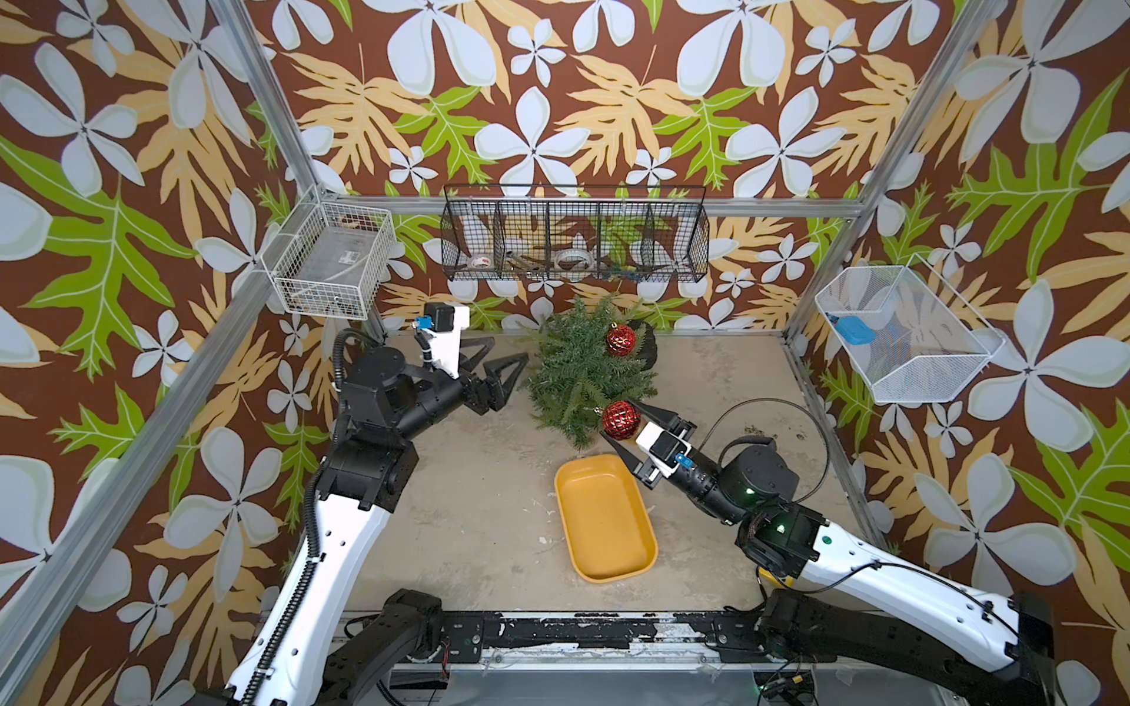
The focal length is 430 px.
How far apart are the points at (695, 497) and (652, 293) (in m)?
0.726
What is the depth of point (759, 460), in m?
0.486
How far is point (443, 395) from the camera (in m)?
0.536
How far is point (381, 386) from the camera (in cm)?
44.3
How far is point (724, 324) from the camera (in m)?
1.252
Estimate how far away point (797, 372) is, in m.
1.182
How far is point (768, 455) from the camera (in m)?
0.489
